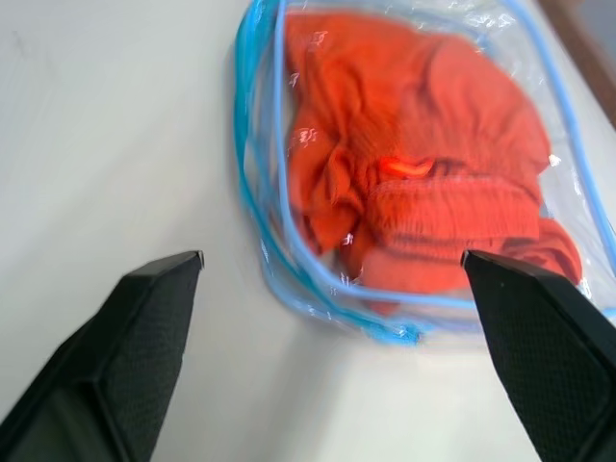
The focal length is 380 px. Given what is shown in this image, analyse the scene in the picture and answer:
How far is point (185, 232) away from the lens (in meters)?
0.17

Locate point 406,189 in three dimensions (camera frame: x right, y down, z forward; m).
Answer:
(0.046, -0.018, 0.168)

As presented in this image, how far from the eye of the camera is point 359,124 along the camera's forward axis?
18.6 cm

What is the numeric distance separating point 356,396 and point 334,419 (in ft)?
0.04

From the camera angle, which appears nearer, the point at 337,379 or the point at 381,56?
the point at 337,379

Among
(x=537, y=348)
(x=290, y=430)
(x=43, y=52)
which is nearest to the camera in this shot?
(x=537, y=348)

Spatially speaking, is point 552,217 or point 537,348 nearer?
point 537,348

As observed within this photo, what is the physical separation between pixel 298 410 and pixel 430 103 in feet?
0.54

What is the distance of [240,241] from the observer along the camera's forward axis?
176mm

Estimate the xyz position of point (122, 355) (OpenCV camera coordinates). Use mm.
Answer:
(-29, 20, 60)

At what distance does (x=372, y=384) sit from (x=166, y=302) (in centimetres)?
11.5

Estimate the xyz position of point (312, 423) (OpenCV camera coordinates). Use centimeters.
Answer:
(0.4, 7.7, 15.0)

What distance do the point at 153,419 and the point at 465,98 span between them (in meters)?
0.21

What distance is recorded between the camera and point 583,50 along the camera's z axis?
0.38m

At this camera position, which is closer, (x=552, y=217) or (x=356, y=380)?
(x=356, y=380)

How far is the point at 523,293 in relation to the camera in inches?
2.96

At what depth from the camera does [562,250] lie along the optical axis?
0.598 feet

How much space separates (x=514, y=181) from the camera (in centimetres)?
19.0

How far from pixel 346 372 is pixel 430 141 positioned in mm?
117

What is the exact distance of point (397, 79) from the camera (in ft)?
0.67

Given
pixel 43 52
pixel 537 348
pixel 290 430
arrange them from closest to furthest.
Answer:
pixel 537 348, pixel 290 430, pixel 43 52

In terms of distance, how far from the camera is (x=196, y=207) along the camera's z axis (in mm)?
179

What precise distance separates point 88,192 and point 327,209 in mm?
108
